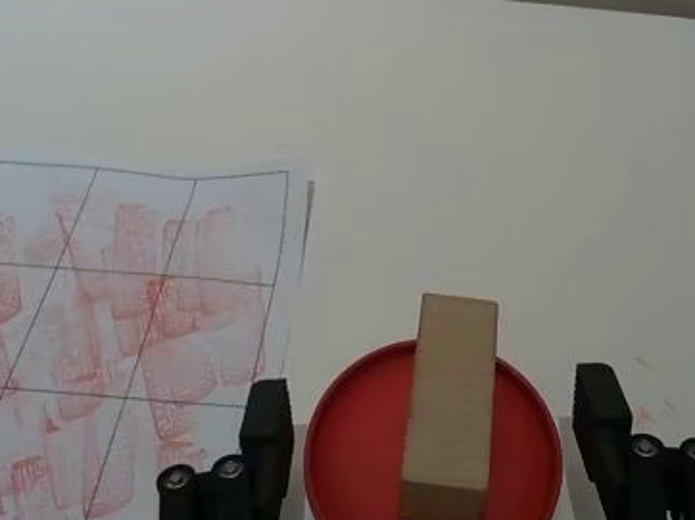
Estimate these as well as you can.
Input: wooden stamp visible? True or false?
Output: True
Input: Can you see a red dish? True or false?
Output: True
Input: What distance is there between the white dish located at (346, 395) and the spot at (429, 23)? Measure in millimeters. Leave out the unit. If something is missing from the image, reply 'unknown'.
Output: unknown
